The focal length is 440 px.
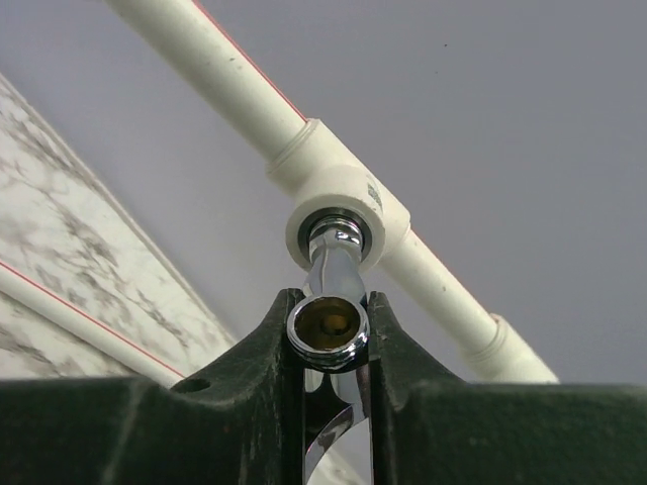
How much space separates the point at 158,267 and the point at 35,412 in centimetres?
66.2

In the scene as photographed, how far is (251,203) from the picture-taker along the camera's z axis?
0.627 m

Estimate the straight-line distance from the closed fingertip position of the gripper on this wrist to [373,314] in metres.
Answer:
0.032

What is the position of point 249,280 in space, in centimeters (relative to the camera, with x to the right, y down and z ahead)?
(-10.9, 5.6, 66.0)

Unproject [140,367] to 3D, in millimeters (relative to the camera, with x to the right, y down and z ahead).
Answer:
(-208, 142, 513)

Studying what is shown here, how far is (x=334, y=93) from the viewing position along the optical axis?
0.552 meters

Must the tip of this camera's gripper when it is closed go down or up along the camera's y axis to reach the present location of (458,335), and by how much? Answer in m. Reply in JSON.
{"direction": "down", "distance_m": 0.028}

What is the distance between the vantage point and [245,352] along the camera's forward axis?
90 mm

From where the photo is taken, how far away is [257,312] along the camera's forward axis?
2.203 feet

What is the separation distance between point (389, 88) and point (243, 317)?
39.4 cm

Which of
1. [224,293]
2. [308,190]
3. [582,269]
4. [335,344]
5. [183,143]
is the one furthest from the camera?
[224,293]

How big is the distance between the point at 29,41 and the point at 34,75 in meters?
0.045

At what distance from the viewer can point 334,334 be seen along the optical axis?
103 millimetres

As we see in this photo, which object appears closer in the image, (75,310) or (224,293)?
(75,310)

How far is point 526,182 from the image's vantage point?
1.676ft

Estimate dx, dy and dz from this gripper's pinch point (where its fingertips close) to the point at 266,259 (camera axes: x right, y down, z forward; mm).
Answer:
(-87, 4, 495)

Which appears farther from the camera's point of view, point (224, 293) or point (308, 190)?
point (224, 293)

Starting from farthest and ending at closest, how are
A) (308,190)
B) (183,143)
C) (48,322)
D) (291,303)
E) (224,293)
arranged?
(224,293) → (183,143) → (48,322) → (308,190) → (291,303)

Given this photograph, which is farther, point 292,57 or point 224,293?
point 224,293

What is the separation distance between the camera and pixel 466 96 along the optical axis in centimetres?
50.4

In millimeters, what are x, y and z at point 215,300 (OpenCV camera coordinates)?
(-164, 89, 686)

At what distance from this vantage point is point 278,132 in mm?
174

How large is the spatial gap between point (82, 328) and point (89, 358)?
0.033 m

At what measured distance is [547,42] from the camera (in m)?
0.463

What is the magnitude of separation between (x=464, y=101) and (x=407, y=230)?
370mm

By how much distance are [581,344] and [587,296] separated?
68 millimetres

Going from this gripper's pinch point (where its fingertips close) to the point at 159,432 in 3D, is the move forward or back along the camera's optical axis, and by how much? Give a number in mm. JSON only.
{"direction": "back", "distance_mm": 115}
